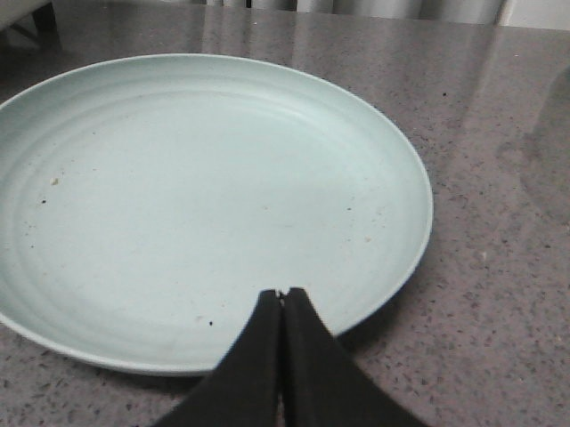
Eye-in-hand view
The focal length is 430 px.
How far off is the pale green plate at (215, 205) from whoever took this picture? 21.3 cm, roughly.
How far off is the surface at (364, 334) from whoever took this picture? 16.5 cm, roughly.
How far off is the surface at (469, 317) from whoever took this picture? 17.5 cm, roughly.
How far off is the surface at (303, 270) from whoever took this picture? 18.4 cm, roughly.
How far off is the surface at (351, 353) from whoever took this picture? 15.9 cm, roughly.
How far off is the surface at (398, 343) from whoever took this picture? 16.3 cm, roughly.
